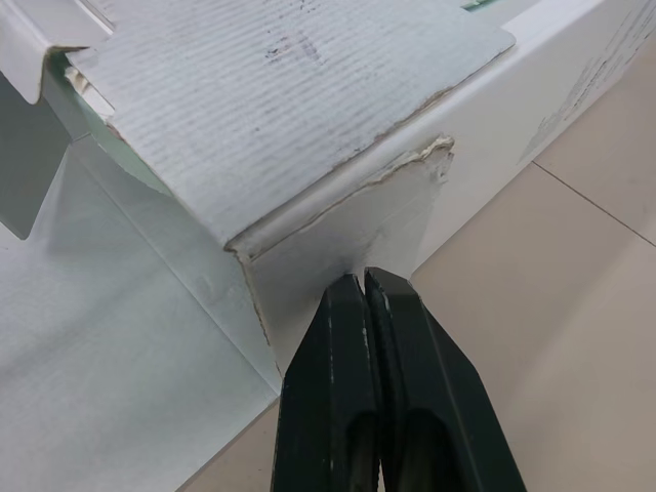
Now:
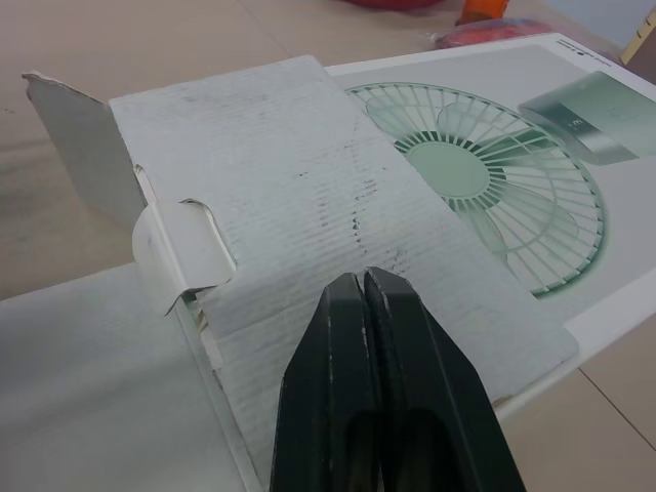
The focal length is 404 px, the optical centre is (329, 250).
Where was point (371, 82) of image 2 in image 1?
out of view
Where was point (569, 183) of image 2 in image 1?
out of view
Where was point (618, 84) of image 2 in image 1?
out of view
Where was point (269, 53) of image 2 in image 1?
out of view
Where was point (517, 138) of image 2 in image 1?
out of view
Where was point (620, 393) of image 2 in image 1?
[581, 185]
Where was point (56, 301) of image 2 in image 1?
out of view
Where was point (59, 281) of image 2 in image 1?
out of view
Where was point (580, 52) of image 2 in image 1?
out of view
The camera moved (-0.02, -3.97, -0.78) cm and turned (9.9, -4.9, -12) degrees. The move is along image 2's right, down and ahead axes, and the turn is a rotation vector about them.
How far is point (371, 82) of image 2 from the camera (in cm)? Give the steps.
In image 1: out of view, so can't triangulate
Estimated depth ≈ 17.1 cm
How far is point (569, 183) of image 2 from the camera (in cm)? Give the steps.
In image 1: out of view, so can't triangulate
Estimated depth ≈ 14.7 cm
